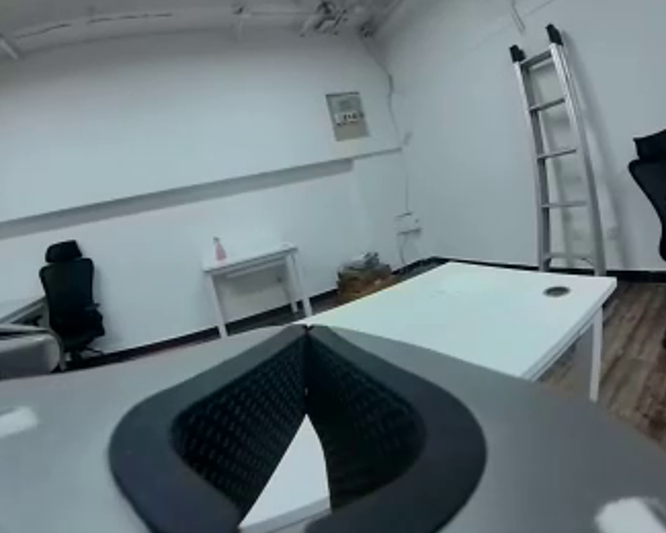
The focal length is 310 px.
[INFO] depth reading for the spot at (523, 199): 2.15 metres.
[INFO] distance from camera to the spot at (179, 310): 2.52 metres.
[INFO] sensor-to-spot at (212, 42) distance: 2.16 metres.
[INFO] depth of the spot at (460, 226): 2.82 metres.
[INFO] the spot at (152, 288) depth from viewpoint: 2.40 metres.
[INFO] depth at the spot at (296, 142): 2.64 metres.
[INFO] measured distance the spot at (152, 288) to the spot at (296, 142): 1.81 metres.
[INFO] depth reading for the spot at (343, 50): 2.69 metres.
